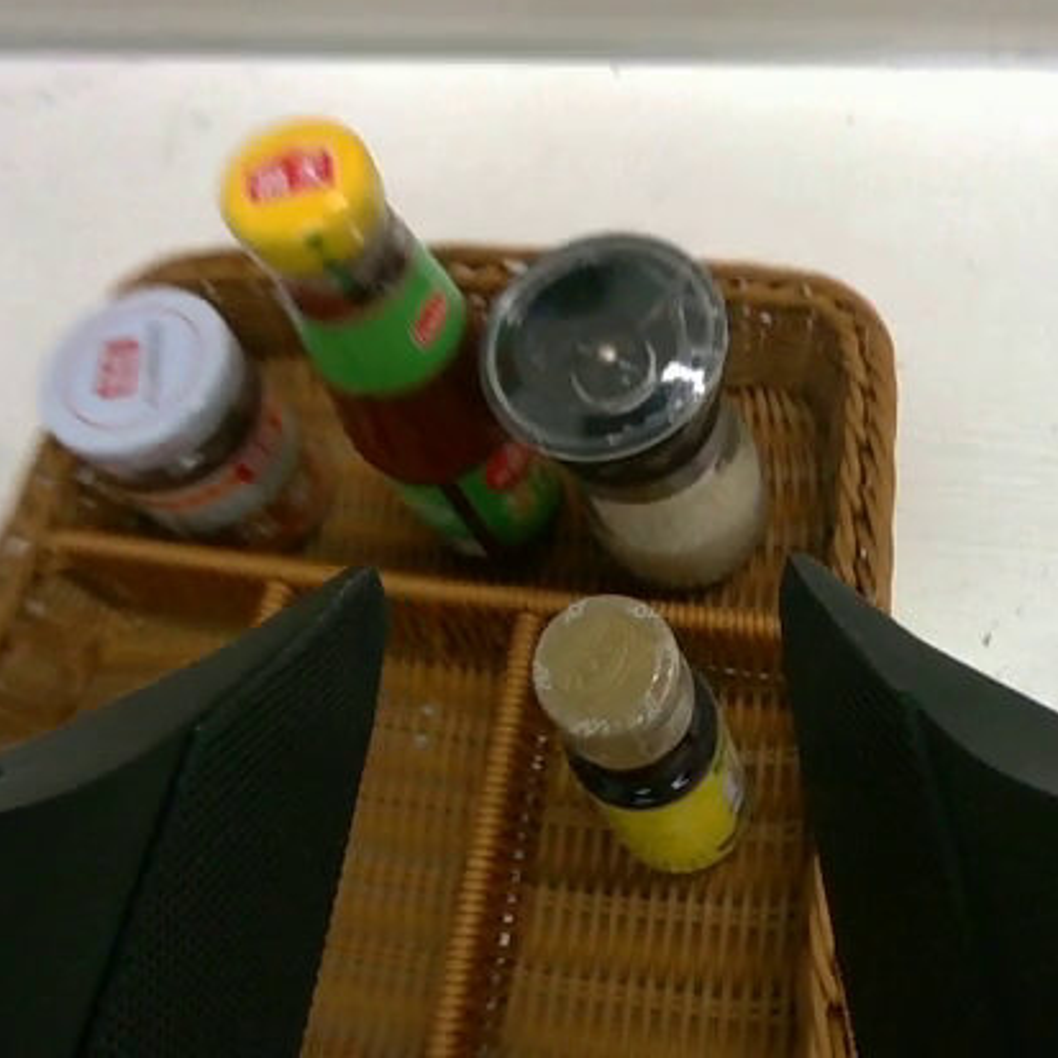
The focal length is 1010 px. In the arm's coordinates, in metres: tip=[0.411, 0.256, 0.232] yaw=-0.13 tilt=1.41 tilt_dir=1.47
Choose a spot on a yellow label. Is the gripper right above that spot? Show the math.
Yellow label: at (680, 838)
Where the gripper would land: (625, 680)
Error right in the picture ≈ 0.001 m
Error up in the picture ≈ -0.013 m
Picture right, in the arm's axes = (cos(yaw), sin(yaw)) = (cos(-0.13), sin(-0.13)) = (0.992, -0.130)
Picture up, in the arm's axes = (-sin(yaw), cos(yaw)) = (0.130, 0.992)
Move = error right * picture right + error up * picture up = 0.001 * (0.992, -0.130) + (-0.013) * (0.130, 0.992) = (-0.001, -0.013) m
New position = tip + move = (0.411, 0.256) + (-0.001, -0.013) = (0.410, 0.243) m
Length of the move = sqrt((-0.001)^2 + (-0.013)^2) = 0.013 m
Lined up (within 0.02 m)? 0.013 < 0.02, so yes
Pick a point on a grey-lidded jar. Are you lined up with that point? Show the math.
Grey-lidded jar: at (605, 339)
Where the gripper would land: (625, 680)
Error right in the picture ≈ -0.006 m
Error up in the picture ≈ 0.091 m
Picture right, in the arm's axes = (cos(yaw), sin(yaw)) = (cos(-0.13), sin(-0.13)) = (0.992, -0.130)
Picture up, in the arm's axes = (-sin(yaw), cos(yaw)) = (0.130, 0.992)
Move = error right * picture right + error up * picture up = -0.006 * (0.992, -0.130) + 0.091 * (0.130, 0.992) = (0.006, 0.091) m
New position = tip + move = (0.411, 0.256) + (0.006, 0.091) = (0.417, 0.347) m
Length of the move = sqrt(0.006^2 + 0.091^2) = 0.091 m
Lined up (within 0.02 m)? 0.091 >= 0.02, so no
